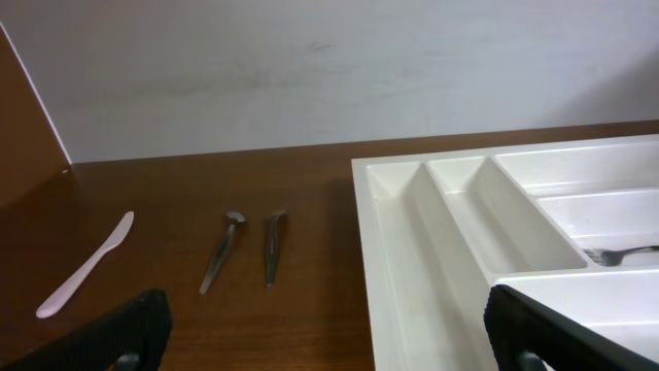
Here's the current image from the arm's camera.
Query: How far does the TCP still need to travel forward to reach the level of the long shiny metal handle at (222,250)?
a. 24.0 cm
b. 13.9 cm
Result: a
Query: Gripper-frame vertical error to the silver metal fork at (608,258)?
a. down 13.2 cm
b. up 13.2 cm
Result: a
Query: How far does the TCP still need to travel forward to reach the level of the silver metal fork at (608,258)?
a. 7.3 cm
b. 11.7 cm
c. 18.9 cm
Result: c
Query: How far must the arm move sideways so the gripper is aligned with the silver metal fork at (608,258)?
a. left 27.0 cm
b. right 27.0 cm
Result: b
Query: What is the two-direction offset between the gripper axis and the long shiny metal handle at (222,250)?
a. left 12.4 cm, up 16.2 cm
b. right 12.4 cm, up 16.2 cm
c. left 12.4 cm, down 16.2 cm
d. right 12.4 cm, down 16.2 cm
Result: c
